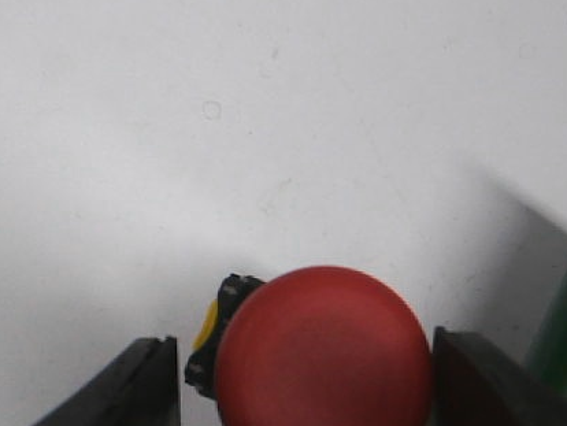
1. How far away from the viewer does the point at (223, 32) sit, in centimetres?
Close to 19.6 centimetres.
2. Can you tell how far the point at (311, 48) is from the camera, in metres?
Around 0.202 metres.
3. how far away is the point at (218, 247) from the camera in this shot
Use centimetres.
Close to 18.8 centimetres.
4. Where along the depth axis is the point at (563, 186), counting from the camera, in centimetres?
Estimated at 21.4 centimetres.
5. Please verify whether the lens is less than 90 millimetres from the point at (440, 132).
no
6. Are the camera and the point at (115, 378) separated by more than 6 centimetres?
yes
